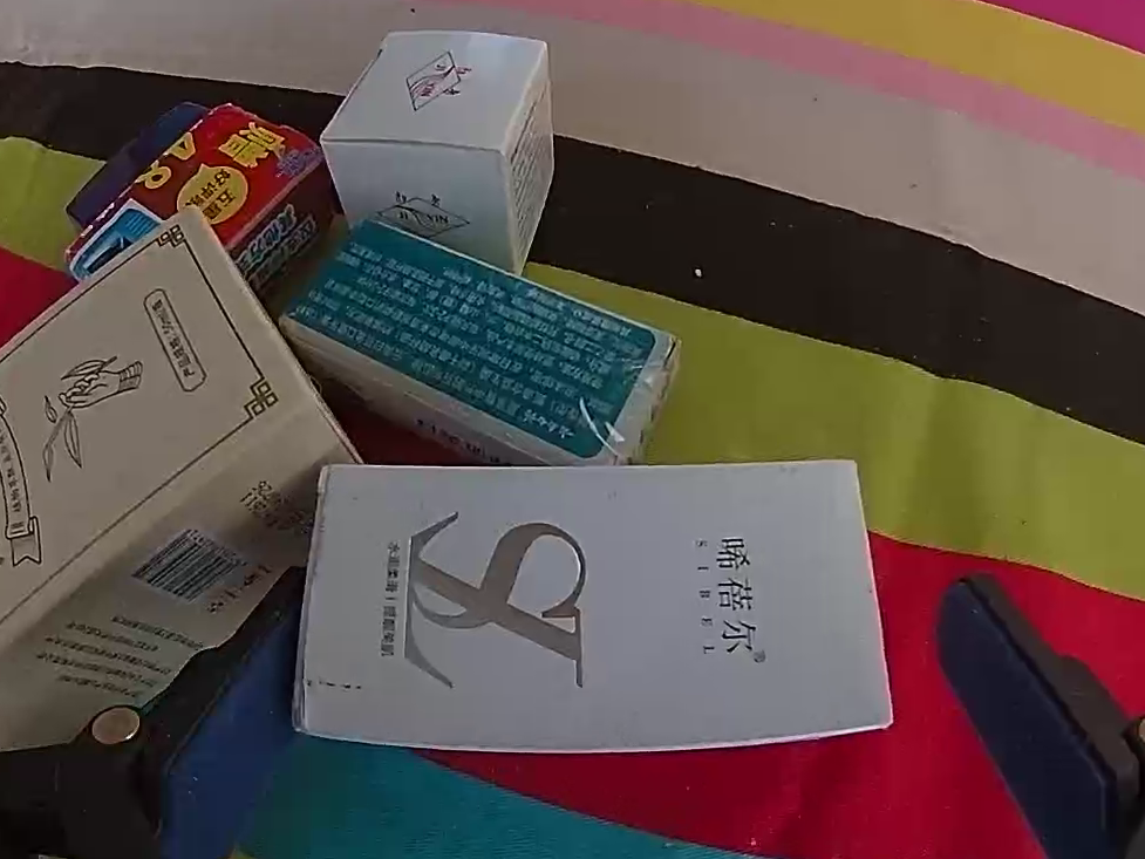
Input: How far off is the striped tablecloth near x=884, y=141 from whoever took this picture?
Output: 198 mm
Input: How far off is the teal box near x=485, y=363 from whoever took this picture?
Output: 123 mm
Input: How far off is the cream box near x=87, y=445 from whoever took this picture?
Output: 84 mm
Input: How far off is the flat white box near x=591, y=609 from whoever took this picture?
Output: 94 mm
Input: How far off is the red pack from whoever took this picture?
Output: 138 mm
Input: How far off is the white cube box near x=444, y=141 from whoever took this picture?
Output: 132 mm
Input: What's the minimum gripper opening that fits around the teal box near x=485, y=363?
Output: 33 mm
